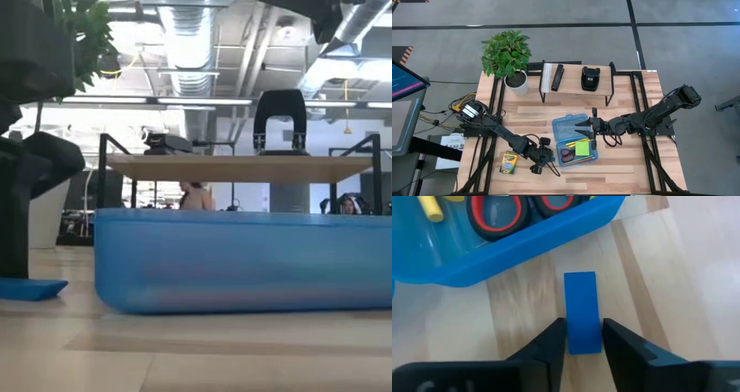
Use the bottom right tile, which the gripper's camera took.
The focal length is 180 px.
Width of the blue eraser at (582,307) please.
Answer: 1.9 cm
Find the depth of the blue eraser at (582,307).
Answer: 10.2 cm
Give an estimate of the overall length of the blue eraser at (582,307).
Answer: 4.8 cm
